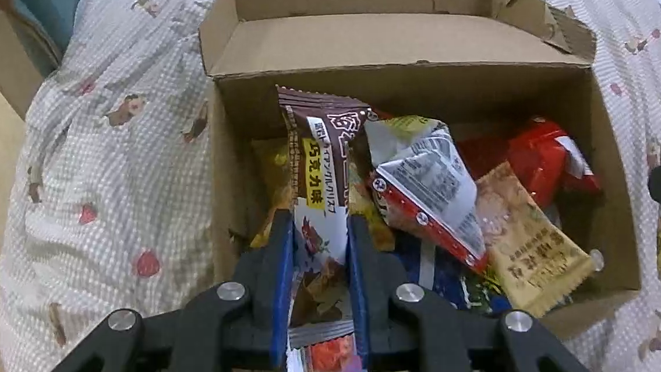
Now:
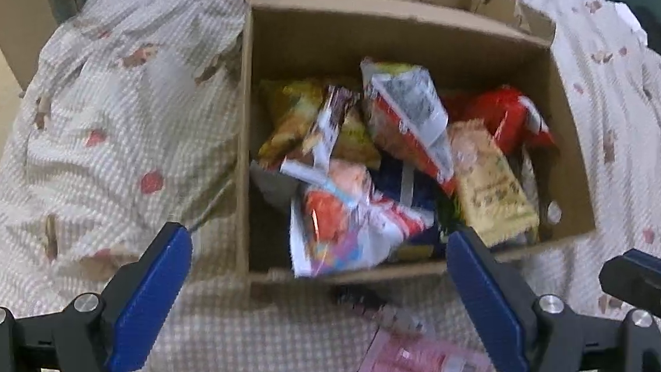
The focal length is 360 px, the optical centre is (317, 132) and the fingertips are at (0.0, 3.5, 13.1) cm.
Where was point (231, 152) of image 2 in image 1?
[221, 237]
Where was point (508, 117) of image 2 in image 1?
[546, 165]
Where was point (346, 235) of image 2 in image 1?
[350, 358]
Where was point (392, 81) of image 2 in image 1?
[405, 164]
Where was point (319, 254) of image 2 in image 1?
out of view
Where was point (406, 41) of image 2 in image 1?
[416, 82]
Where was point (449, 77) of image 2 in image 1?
[470, 110]
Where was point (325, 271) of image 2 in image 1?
out of view
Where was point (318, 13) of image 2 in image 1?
[301, 73]
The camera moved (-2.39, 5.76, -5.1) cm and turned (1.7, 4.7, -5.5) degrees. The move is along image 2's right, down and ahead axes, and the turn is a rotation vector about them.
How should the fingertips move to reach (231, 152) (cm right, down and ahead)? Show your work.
Same point in image 1: (221, 237)
Lens distortion: small
With the camera's turn undone = (221, 237) rotated by (-1.7, -4.7, 5.5) degrees = (177, 240)
Shift in y = 240 − 152 = 88 px
Pixels from centre = 240 − 132 = 108 px
Depth = (focal length × move down − pixels from centre × move ahead) / shift = (360 × 5.76 − 108 × (-5.1)) / 88 = (2073.6 − (-550.8)) / 88 = 2624.4 / 88 = 29.8 cm
Right of the camera ≈ -7.3 cm
Down from the camera ≈ 1.7 cm
From the fingertips = (right, down, depth) − fingertips = (-7.3, 1.7, 29.8) − (0.0, 3.5, 13.1) = (-7.3, -1.8, 16.7) cm
Would closing now pinch that exact spot? no
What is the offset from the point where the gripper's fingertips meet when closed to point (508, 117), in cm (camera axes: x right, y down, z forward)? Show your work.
Same point in image 1: (546, 165)
Lens distortion: too large to triangulate
Depth ≈ 28.2 cm
Right of the camera ≈ 16.6 cm
Down from the camera ≈ -1.3 cm
From the fingertips = (right, down, depth) − fingertips = (16.6, -1.3, 28.2) − (0.0, 3.5, 13.1) = (16.6, -4.8, 15.1) cm
Would closing now pinch that exact spot? no
